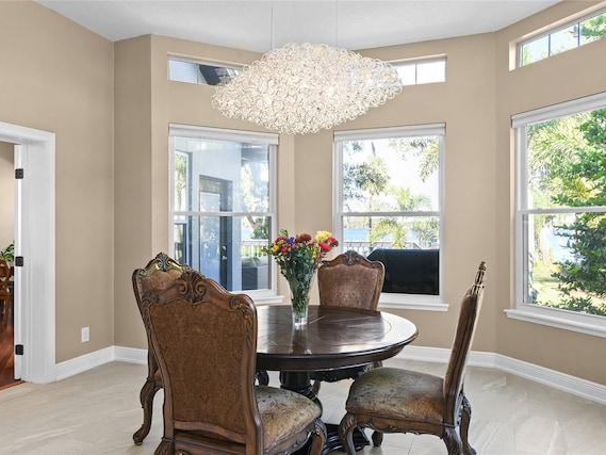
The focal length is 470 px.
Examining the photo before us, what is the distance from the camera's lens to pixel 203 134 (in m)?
4.77

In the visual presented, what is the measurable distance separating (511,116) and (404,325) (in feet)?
8.41

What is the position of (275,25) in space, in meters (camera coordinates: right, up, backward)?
(-0.25, 1.86, -4.31)

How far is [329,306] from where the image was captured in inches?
136

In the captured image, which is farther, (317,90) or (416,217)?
(416,217)

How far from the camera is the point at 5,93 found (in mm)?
3639

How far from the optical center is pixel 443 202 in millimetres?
4634

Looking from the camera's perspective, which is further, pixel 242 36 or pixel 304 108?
pixel 242 36

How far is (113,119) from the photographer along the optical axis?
4718mm

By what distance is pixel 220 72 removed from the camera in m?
4.91

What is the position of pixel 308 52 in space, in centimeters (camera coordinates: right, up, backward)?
(3, 106, -284)

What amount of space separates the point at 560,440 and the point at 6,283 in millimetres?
6422

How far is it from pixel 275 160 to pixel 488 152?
218 centimetres

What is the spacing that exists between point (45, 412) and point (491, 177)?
4176 mm

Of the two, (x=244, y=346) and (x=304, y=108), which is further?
(x=304, y=108)

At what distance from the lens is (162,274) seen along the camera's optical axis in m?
2.74

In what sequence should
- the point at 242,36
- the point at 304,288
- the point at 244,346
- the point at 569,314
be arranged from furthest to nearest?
the point at 242,36, the point at 569,314, the point at 304,288, the point at 244,346

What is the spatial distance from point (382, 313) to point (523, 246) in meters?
1.88

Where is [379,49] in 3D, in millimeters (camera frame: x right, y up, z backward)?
(797, 1846, -4845)

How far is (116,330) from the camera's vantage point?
471 cm

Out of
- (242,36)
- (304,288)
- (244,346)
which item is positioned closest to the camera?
(244,346)

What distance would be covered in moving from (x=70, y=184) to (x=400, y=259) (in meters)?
3.23

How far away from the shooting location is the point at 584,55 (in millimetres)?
3651
